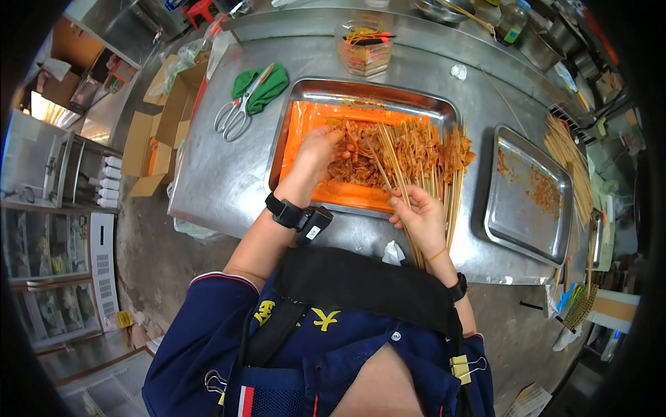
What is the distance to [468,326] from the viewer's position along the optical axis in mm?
267

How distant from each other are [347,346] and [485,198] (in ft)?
1.473

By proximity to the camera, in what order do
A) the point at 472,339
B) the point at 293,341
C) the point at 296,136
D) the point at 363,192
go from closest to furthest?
the point at 293,341 → the point at 472,339 → the point at 363,192 → the point at 296,136

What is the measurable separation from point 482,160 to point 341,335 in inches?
19.35

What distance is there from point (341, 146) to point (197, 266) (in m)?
1.267

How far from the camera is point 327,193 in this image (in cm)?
41.9

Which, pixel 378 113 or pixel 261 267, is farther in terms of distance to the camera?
pixel 378 113

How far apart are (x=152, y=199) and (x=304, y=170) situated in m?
1.722

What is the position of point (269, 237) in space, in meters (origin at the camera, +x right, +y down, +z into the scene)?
(-0.084, 0.046, 0.307)

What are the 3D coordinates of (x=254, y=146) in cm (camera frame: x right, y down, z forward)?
(-16.8, -14.0, 47.1)

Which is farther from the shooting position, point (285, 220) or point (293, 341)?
point (285, 220)

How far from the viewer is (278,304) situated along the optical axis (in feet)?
0.623

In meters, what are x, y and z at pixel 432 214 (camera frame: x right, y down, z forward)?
(0.157, 0.013, 0.286)

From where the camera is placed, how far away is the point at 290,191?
306 mm

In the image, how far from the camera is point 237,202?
45.7cm

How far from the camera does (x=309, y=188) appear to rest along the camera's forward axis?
1.073 feet

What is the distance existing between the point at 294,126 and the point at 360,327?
0.407 metres

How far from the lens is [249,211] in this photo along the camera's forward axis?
448 millimetres

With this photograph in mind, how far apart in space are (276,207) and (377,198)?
0.642ft

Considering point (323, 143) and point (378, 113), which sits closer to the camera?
point (323, 143)

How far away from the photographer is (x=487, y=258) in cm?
37.5

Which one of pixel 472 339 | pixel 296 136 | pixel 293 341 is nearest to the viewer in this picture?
pixel 293 341

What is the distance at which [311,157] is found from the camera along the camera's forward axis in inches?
11.93
